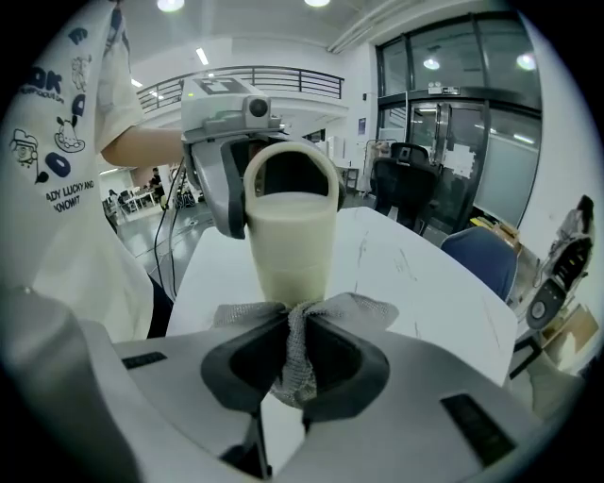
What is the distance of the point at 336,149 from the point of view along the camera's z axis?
3.749 metres

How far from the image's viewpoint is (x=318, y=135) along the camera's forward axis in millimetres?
4241

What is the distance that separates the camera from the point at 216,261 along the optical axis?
30.7 centimetres

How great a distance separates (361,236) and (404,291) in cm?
21.0

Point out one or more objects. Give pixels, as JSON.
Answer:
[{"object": "grey mesh cloth", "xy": [299, 345]}, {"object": "container", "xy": [292, 241]}]

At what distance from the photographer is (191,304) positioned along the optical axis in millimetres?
207

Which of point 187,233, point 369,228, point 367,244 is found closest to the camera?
point 367,244

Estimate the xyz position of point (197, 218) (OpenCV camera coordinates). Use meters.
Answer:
(-1.961, -0.510, 2.394)

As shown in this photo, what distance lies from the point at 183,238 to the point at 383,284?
2489 mm

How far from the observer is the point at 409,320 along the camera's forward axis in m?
0.184

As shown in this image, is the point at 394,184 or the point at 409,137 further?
the point at 409,137

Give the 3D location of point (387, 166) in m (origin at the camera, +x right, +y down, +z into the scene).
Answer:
(0.671, -0.595, 0.899)

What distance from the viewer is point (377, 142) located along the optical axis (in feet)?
8.528

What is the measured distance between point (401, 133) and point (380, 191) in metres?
2.805

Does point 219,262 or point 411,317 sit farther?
point 219,262

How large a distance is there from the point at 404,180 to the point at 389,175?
0.125 metres

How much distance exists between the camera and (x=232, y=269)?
0.288 metres

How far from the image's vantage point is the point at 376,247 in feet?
1.172
